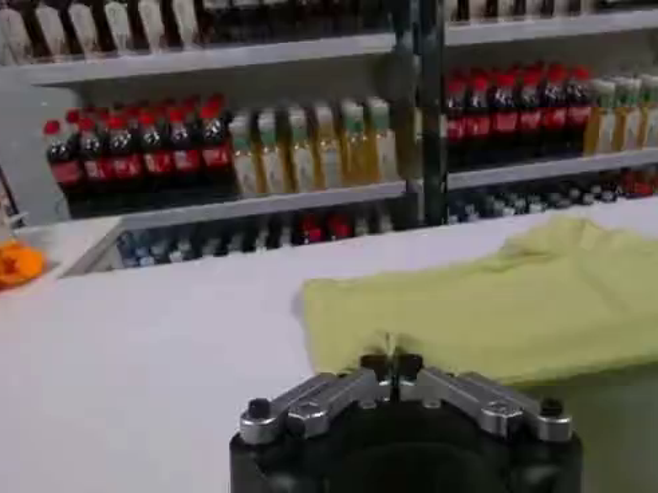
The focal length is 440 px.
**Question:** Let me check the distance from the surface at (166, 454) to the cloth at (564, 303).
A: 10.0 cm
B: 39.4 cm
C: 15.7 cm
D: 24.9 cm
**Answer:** B

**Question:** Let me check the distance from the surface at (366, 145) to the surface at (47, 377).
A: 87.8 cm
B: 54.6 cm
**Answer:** A

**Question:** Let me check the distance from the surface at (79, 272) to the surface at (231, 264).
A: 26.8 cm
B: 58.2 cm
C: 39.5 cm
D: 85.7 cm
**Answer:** A

